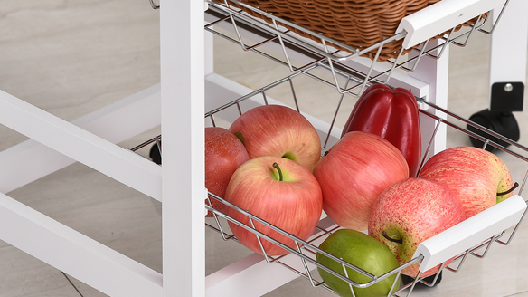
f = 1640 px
The red bell pepper at 390,120 width? In m, please. Tell me briefly. -> Around 0.08 meters, I'd say.
How far does the red bell pepper at 390,120 lie from the point of view of this shot? In m, please. Tell me briefly. -> Around 1.56 meters.
How long do you think the red apple at 357,177 is? In m, please. Answer in a sentence. -> I'd put the red apple at 357,177 at 0.09 meters.
Depth reading at the red apple at 357,177? In m, please. Answer in a sentence. -> I'd estimate 1.48 meters.
